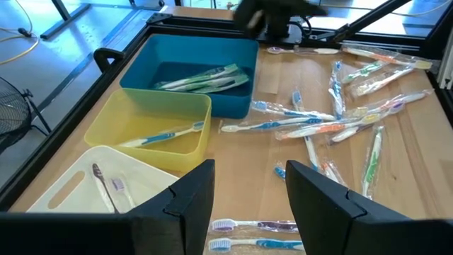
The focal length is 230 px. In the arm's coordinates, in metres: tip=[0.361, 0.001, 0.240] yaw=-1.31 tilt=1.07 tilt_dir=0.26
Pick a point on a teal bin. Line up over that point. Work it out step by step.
Teal bin: at (202, 80)
Going straight down, the gripper lands: below the picture
Gap right in the picture: about -0.072 m
Gap up in the picture: about 0.360 m
Picture right, in the arm's axes = (cos(yaw), sin(yaw)) = (cos(-1.31), sin(-1.31)) = (0.258, -0.966)
Picture up, in the arm's axes = (-sin(yaw), cos(yaw)) = (0.966, 0.258)
Move = gap right * picture right + gap up * picture up = -0.072 * (0.258, -0.966) + 0.360 * (0.966, 0.258) = (0.329, 0.162) m
New position = tip + move = (0.361, 0.001) + (0.329, 0.162) = (0.690, 0.163) m
Distance to move = sqrt(0.329^2 + 0.162^2) = 0.367 m
Lined up before the move (within 0.02 m)? 0.367 >= 0.02, so no
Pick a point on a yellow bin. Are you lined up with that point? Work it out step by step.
Yellow bin: at (166, 134)
Going straight down, the gripper lands: below the picture
Gap right in the picture: about -0.126 m
Gap up in the picture: about 0.211 m
Picture right, in the arm's axes = (cos(yaw), sin(yaw)) = (cos(-1.31), sin(-1.31)) = (0.258, -0.966)
Picture up, in the arm's axes = (-sin(yaw), cos(yaw)) = (0.966, 0.258)
Move = gap right * picture right + gap up * picture up = -0.126 * (0.258, -0.966) + 0.211 * (0.966, 0.258) = (0.171, 0.176) m
New position = tip + move = (0.361, 0.001) + (0.171, 0.176) = (0.532, 0.177) m
Distance to move = sqrt(0.171^2 + 0.176^2) = 0.245 m
Lined up (within 0.02 m)? 0.245 >= 0.02, so no
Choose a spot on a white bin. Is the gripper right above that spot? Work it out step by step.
White bin: at (106, 185)
Going straight down, the gripper lands: below the picture
Gap right in the picture: about -0.189 m
Gap up in the picture: about 0.098 m
Picture right, in the arm's axes = (cos(yaw), sin(yaw)) = (cos(-1.31), sin(-1.31)) = (0.258, -0.966)
Picture up, in the arm's axes = (-sin(yaw), cos(yaw)) = (0.966, 0.258)
Move = gap right * picture right + gap up * picture up = -0.189 * (0.258, -0.966) + 0.098 * (0.966, 0.258) = (0.046, 0.208) m
New position = tip + move = (0.361, 0.001) + (0.046, 0.208) = (0.407, 0.209) m
Distance to move = sqrt(0.046^2 + 0.208^2) = 0.213 m
Lined up (within 0.02 m)? 0.213 >= 0.02, so no
